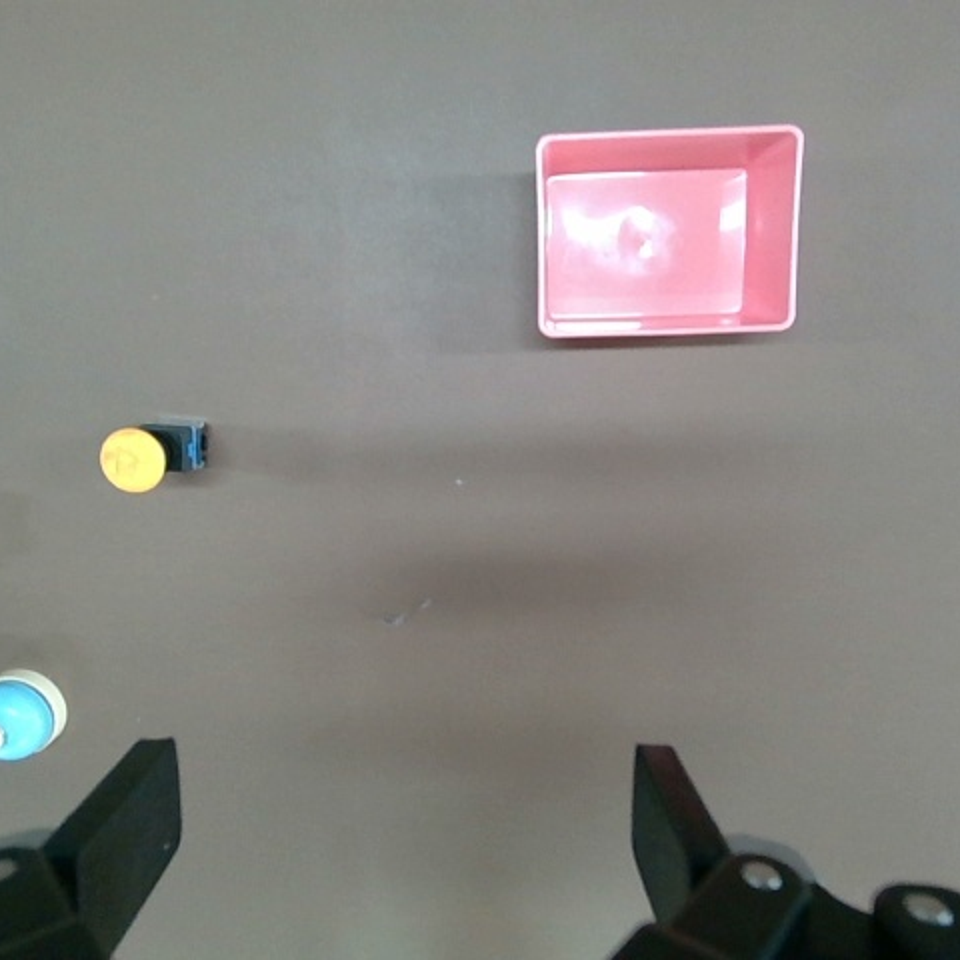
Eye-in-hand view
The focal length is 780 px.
Q1. Suppose the lens faces south horizontally: is the pink bin seen at (667, 225) more to the west or east of the image centre?
A: east B: west
A1. B

Q2. Would you need to add to the pink bin seen at (667, 225)'s x-coordinate to reach the centre's x?
A: no B: yes
A2. A

